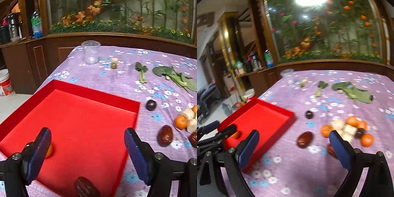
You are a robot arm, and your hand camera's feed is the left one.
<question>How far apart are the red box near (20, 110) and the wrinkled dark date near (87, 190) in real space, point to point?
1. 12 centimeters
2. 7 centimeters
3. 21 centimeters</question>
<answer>3</answer>
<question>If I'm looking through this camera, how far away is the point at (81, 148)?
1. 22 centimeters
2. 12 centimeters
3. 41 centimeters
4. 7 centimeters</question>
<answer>1</answer>
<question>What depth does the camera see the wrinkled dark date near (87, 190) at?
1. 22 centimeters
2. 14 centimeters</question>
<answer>2</answer>
